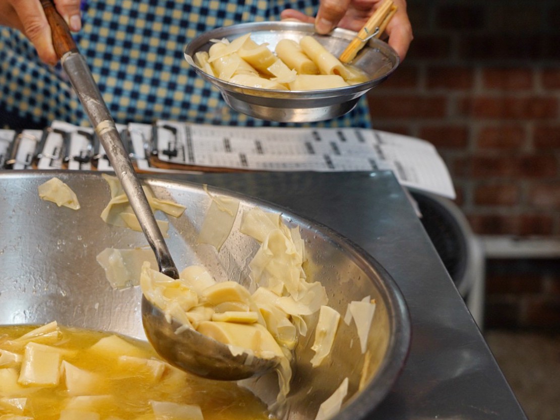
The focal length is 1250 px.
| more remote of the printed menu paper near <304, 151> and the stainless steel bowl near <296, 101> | the printed menu paper |
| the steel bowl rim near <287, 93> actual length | 16.7 centimeters |
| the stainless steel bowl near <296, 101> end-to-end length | 15.0 centimeters |
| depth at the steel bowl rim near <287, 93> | 92.2 centimeters |
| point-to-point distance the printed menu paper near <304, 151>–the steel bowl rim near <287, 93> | 28.8 centimeters |
